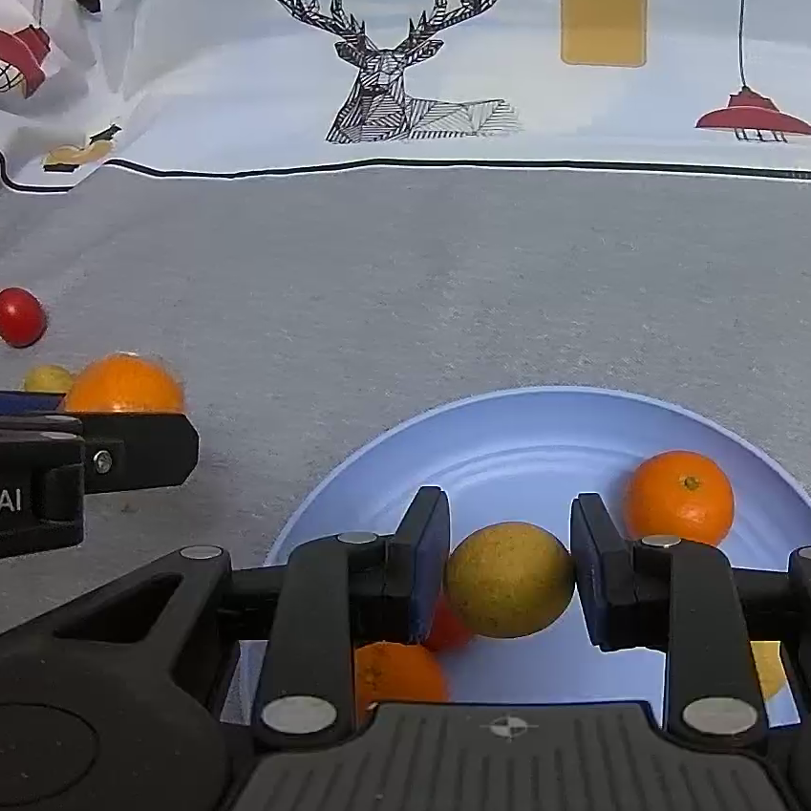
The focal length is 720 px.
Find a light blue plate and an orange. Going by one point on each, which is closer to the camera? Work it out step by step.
Light blue plate: pixel (509, 452), depth ~ 27.2 cm
Orange: pixel (679, 491), depth ~ 23.4 cm
Compare the depths: 23.4 < 27.2
Closer to the camera: orange
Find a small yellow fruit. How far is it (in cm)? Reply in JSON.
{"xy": [48, 374], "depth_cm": 28.6}
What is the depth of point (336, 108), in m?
0.474
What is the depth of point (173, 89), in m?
0.497
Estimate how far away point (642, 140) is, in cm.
42.7
